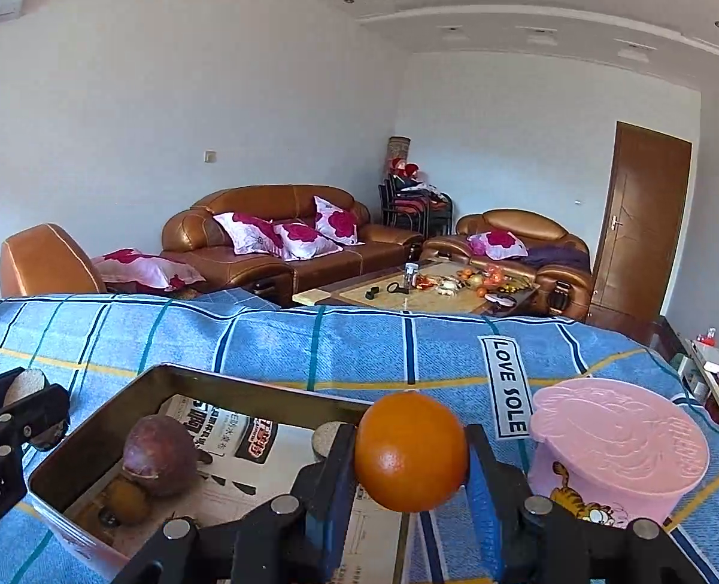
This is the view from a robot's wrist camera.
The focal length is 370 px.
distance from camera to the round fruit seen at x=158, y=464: 0.16 metres
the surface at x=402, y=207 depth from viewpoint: 3.79 metres
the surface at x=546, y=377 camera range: 0.27 metres
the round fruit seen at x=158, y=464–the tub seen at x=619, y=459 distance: 0.23 metres
